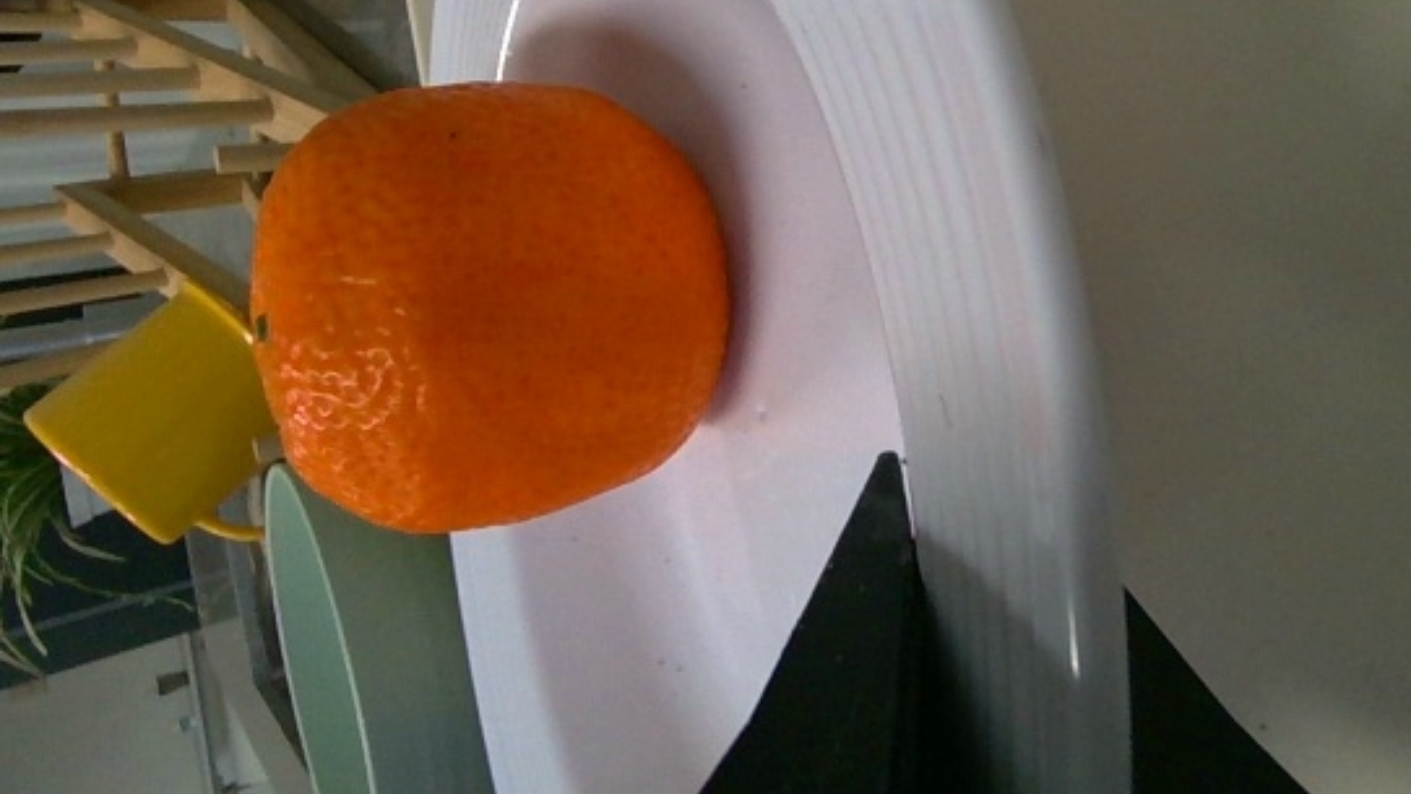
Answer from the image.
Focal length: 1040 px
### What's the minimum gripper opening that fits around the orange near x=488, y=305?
My estimate is 6.3 cm.

